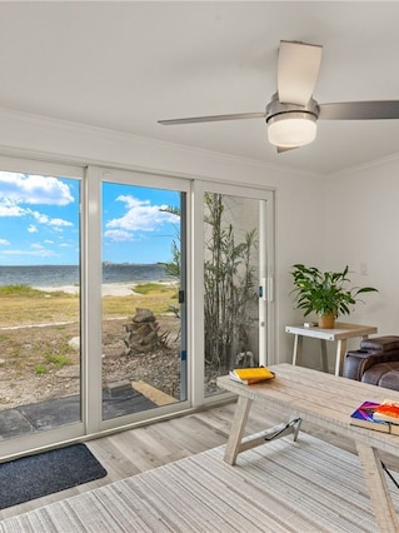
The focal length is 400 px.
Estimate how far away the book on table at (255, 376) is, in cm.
253.7
